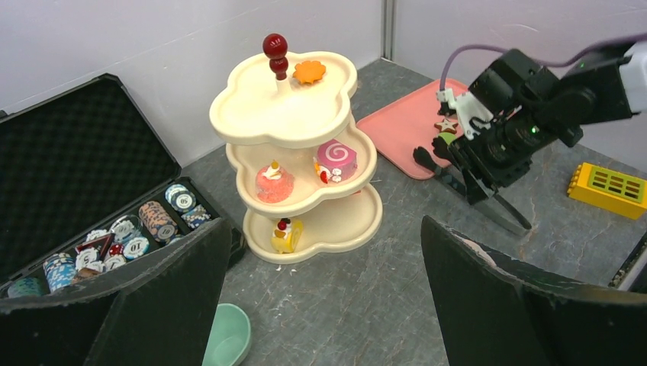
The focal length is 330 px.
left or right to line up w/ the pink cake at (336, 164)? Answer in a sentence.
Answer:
To grasp the pink cake at (336, 164), the jaws have to slide right.
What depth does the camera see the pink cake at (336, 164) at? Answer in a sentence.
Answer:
In this image, the depth of the pink cake at (336, 164) is roughly 46.1 cm.
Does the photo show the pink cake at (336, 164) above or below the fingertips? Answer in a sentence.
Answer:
In the photo, the pink cake at (336, 164) is above the fingertips.
